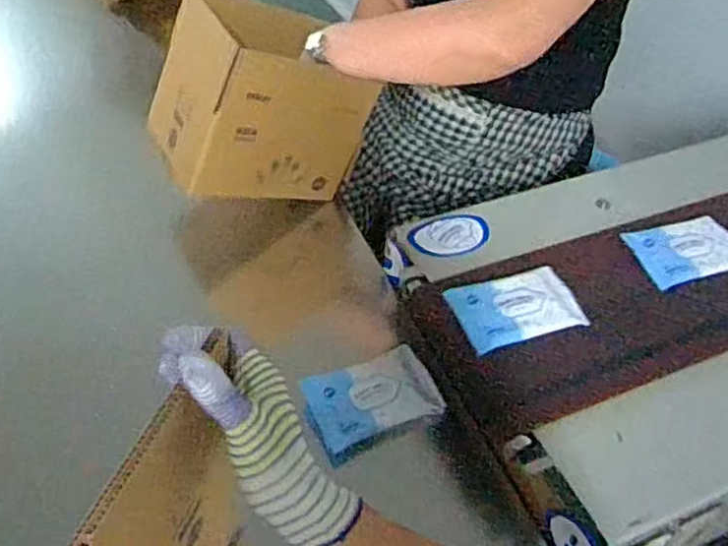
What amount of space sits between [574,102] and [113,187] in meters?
1.341

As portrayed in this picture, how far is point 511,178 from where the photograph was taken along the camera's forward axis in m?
1.168

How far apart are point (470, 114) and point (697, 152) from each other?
571 mm

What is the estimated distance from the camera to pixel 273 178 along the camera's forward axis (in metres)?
0.930

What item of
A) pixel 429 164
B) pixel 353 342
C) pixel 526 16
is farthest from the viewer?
pixel 429 164

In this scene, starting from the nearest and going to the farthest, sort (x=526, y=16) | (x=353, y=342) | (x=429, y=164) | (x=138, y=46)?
(x=526, y=16) < (x=353, y=342) < (x=429, y=164) < (x=138, y=46)

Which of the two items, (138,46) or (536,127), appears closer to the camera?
(536,127)

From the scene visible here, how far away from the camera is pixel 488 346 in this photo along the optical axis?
2.345 ft

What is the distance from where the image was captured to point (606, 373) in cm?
80.2

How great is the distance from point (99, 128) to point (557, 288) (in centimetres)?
149.9

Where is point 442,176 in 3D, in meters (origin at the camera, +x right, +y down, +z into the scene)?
(0.131, -0.161, 1.146)

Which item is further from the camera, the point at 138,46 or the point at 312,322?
the point at 138,46

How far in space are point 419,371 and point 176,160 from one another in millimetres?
417

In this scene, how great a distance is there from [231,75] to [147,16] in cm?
84.8

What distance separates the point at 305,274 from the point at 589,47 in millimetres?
592

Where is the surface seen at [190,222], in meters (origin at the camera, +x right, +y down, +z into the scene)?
(-0.269, -0.078, 1.052)

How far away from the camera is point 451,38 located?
0.814 m

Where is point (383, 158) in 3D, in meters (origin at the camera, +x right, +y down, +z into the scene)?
(0.032, -0.195, 1.169)

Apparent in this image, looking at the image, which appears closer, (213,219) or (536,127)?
(213,219)

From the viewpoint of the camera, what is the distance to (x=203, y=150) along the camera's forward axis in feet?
2.810

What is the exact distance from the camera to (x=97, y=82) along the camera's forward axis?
180.9cm

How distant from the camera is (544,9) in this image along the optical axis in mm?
805

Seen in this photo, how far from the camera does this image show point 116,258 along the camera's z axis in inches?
80.04
